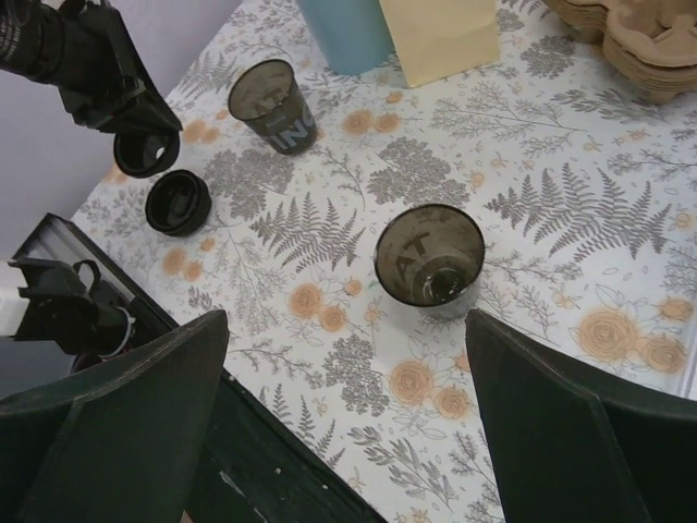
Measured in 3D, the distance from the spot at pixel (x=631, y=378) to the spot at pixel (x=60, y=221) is 32.0 in.
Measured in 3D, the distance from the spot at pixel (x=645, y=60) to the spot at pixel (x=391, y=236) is 10.3 in.
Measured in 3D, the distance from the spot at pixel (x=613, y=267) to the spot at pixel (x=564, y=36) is 11.0 in.
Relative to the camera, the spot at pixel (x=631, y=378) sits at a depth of 13.3 in.
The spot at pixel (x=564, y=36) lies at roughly 18.7 in from the camera.
